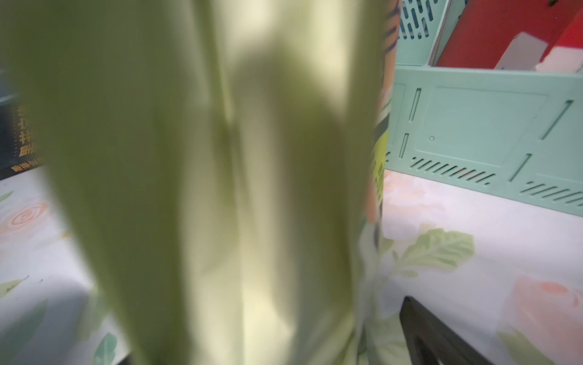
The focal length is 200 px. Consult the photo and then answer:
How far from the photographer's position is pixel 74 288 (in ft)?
0.532

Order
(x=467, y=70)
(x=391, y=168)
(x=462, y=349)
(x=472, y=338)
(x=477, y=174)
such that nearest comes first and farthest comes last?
(x=462, y=349) → (x=472, y=338) → (x=467, y=70) → (x=477, y=174) → (x=391, y=168)

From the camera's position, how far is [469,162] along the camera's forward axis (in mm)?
173

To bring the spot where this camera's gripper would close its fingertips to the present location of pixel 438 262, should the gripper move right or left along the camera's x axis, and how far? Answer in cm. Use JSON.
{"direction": "right", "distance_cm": 10.1}

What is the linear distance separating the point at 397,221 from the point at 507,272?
70 millimetres

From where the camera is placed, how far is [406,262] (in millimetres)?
147

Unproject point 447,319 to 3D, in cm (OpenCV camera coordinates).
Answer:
(9.0, 7.1, 12.0)

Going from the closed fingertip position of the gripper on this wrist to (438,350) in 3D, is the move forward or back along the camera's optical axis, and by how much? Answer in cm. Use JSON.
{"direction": "back", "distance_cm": 2.7}

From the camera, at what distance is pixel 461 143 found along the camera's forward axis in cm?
16.8

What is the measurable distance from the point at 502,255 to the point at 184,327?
0.654 ft

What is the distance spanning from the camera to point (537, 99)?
0.426ft

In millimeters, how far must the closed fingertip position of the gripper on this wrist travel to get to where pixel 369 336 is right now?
57

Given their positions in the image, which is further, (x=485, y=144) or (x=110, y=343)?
(x=485, y=144)

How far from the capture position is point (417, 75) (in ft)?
0.524

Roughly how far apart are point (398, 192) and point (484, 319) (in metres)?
0.102

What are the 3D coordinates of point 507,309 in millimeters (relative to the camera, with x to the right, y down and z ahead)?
(126, 66, 121)

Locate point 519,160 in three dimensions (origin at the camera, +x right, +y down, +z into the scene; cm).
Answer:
(16.9, -2.1, 15.3)

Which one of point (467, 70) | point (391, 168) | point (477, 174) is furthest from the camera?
point (391, 168)

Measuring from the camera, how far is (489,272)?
0.446 ft

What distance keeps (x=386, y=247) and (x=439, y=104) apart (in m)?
0.113

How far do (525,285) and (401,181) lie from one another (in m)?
0.105

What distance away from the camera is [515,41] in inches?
5.74

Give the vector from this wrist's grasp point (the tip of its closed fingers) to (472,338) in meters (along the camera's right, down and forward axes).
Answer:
(0.098, 0.026, 0.017)

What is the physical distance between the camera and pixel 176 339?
76mm

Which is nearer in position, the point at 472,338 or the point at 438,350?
the point at 438,350

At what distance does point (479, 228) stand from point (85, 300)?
0.306 m

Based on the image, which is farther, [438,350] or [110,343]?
[110,343]
